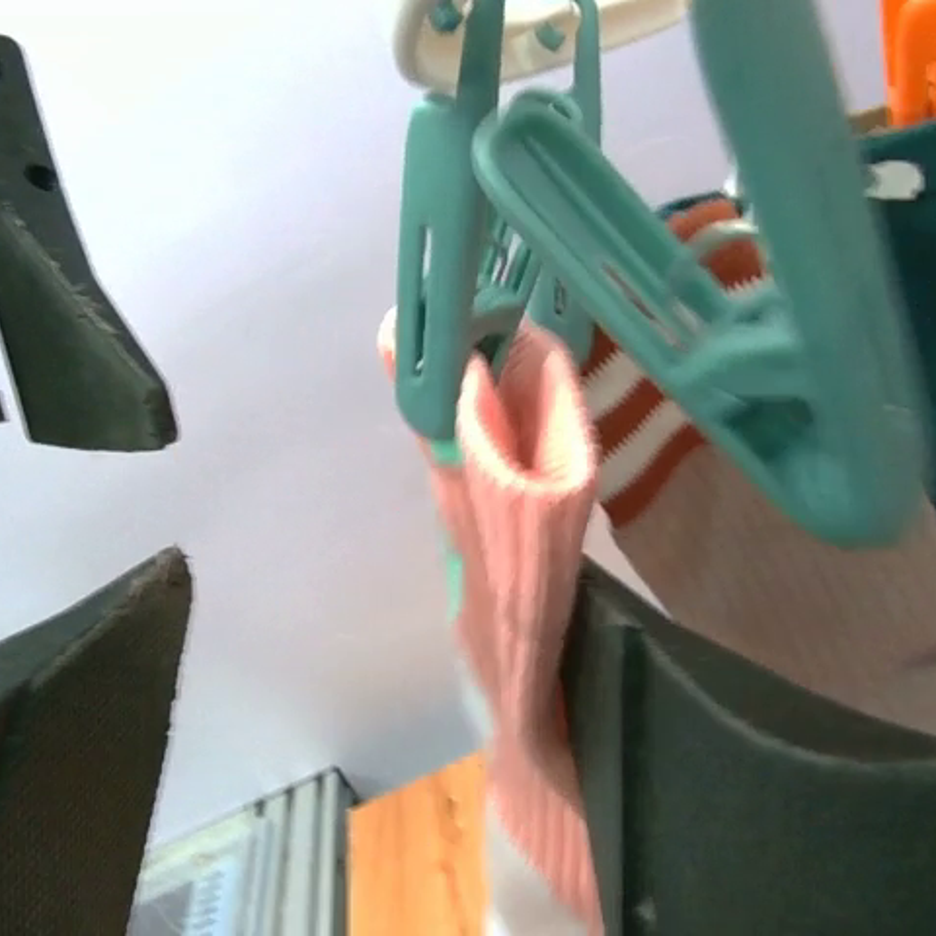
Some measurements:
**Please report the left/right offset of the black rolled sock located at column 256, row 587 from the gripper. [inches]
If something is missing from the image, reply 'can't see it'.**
can't see it

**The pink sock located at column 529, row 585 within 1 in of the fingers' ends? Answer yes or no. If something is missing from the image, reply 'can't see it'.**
No

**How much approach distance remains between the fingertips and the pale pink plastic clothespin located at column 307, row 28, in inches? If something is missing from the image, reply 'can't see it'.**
can't see it

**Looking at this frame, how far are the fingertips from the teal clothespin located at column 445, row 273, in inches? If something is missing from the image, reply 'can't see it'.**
Approx. 2.1 in

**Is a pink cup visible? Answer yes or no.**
No

